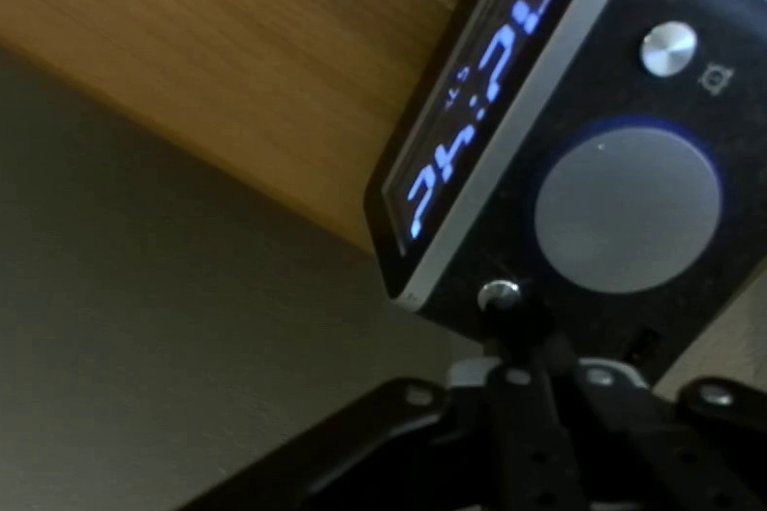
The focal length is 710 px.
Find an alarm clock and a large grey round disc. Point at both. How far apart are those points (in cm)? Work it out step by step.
Alarm clock: pixel (513, 196), depth ≈ 15.8 cm
Large grey round disc: pixel (629, 211), depth ≈ 15.4 cm
Offset across the image ≈ 2.5 cm
Depth offset = 15.8 − 15.4 = 0.4 cm
Distance = √(offset across the image² + depth offset²) = √(2.5² + 0.4²) = 2.5 cm
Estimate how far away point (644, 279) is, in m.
0.161
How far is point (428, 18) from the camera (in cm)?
20.4
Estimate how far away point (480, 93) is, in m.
0.172
